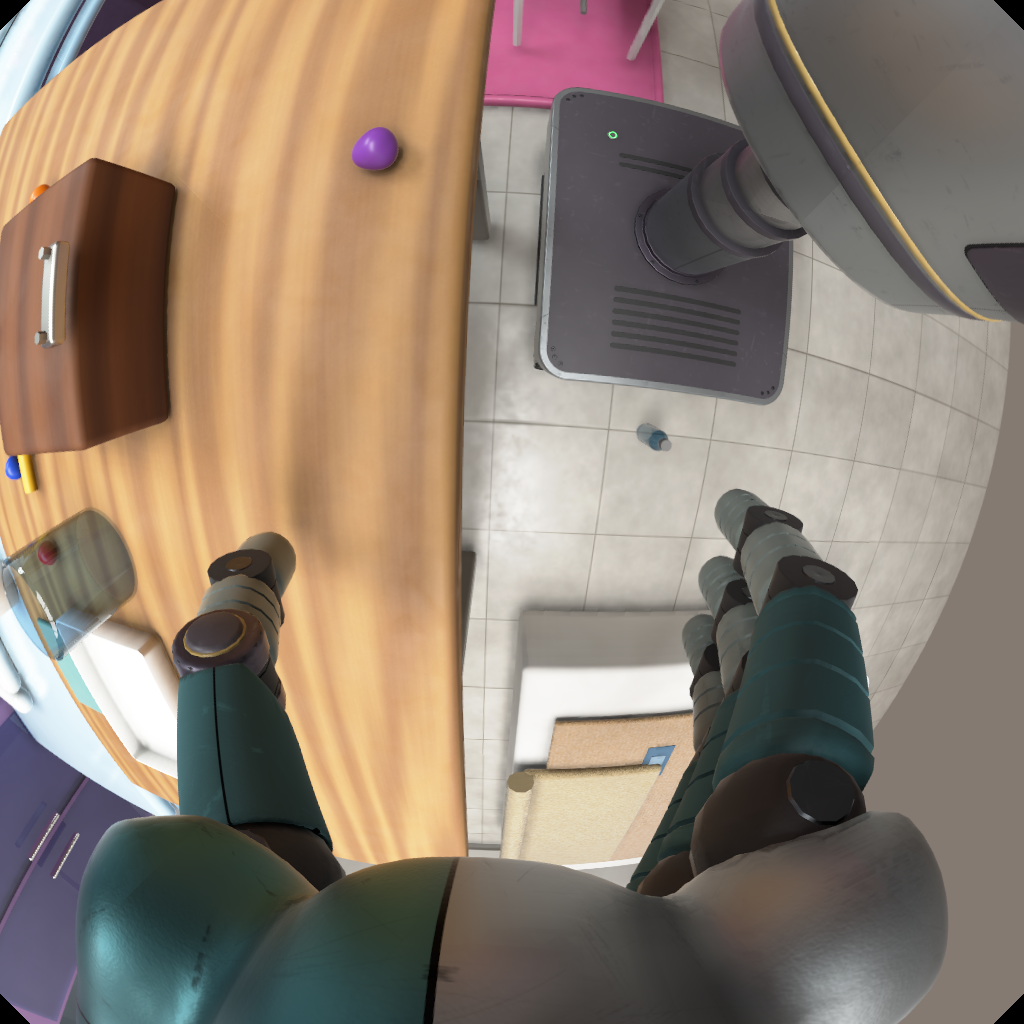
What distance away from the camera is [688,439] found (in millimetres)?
1076

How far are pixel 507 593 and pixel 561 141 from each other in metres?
1.152

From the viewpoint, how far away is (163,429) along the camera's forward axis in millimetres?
209

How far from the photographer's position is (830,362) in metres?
0.982

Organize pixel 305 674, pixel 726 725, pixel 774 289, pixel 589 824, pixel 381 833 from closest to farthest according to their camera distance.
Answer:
pixel 726 725 → pixel 305 674 → pixel 381 833 → pixel 774 289 → pixel 589 824

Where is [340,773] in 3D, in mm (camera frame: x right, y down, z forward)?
(-164, 250, 329)

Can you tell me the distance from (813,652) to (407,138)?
26.8cm

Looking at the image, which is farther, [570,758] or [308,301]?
[570,758]

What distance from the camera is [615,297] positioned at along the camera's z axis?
0.695 metres

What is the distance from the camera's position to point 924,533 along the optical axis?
47.55 inches

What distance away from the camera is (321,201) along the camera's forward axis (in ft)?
0.549

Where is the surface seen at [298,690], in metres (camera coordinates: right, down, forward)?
(-0.169, 0.141, 0.286)

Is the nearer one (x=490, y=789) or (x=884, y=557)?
(x=884, y=557)

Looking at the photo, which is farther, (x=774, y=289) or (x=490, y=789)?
(x=490, y=789)

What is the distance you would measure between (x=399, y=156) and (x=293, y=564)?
220 mm

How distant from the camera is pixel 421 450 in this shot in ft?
0.722

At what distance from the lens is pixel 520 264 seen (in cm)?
91.1

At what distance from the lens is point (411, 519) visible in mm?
234

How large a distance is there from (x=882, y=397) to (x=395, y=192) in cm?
158.0

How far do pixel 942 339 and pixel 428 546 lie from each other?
1941 mm

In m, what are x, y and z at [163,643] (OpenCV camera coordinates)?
(-0.310, 0.117, 0.275)

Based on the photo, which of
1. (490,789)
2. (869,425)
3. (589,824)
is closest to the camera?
(869,425)

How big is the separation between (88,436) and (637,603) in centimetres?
132.1
